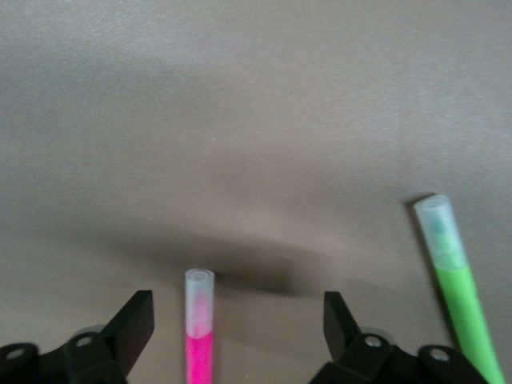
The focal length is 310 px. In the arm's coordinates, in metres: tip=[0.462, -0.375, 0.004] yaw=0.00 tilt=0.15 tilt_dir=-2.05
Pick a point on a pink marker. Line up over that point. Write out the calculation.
Pink marker: pixel (198, 279)
Going straight down, the gripper lands at: (241, 301)
Gap right in the picture ≈ -0.022 m
Gap up in the picture ≈ 0.016 m
Picture right, in the arm's axes = (cos(yaw), sin(yaw)) = (cos(0.00), sin(0.00)) = (1.000, 0.000)
Picture up, in the arm's axes = (-sin(yaw), cos(yaw)) = (0.000, 1.000)
Move = gap right * picture right + gap up * picture up = -0.022 * (1.000, 0.000) + 0.016 * (0.000, 1.000) = (-0.022, 0.016) m
Goal = tip + move = (0.462, -0.375) + (-0.022, 0.016) = (0.440, -0.359) m
Length of the move = sqrt((-0.022)^2 + 0.016^2) = 0.027 m
Lined up to begin with (within 0.02 m)? 0.027 >= 0.02, so no
